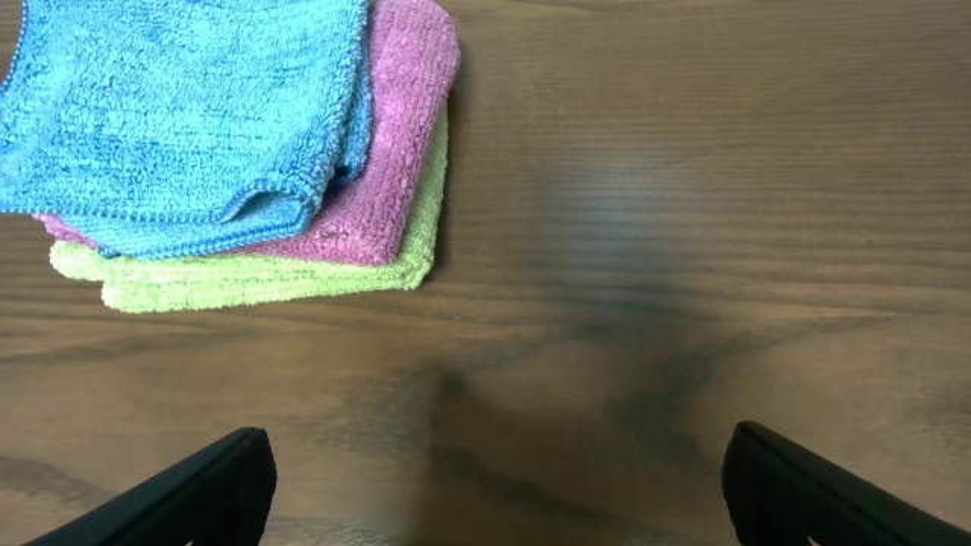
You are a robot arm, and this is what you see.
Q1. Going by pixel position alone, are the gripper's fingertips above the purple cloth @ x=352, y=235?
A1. No

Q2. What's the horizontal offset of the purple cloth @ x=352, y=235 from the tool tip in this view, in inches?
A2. Left 1.8 inches

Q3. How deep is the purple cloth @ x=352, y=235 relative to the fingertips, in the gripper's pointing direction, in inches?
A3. 3.5 inches

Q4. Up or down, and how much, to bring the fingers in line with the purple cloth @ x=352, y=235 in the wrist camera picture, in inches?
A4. Up 0.4 inches

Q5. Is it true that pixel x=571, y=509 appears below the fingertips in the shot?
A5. Yes

